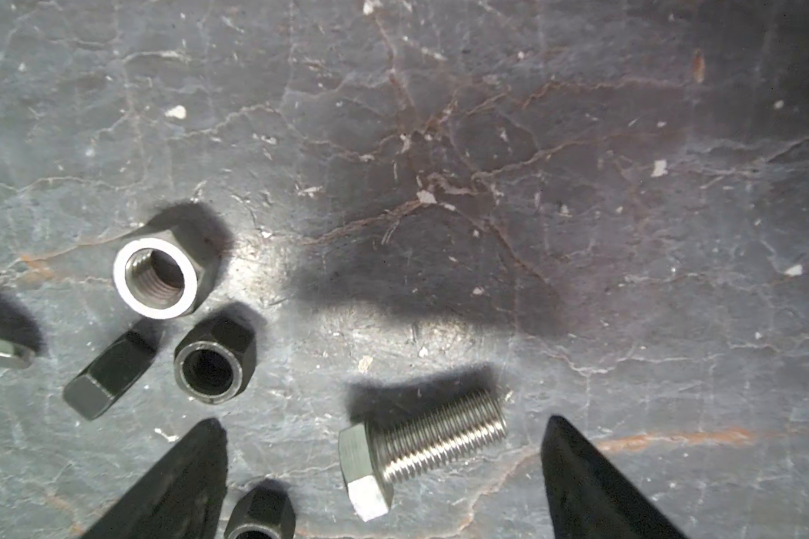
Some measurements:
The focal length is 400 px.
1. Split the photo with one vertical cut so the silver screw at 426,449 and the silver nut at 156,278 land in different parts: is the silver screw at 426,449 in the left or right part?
Right
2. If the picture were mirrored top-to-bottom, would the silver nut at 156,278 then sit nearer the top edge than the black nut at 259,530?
No
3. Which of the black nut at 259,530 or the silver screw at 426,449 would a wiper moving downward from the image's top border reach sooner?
The silver screw
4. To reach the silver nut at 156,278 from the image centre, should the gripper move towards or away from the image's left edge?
Towards
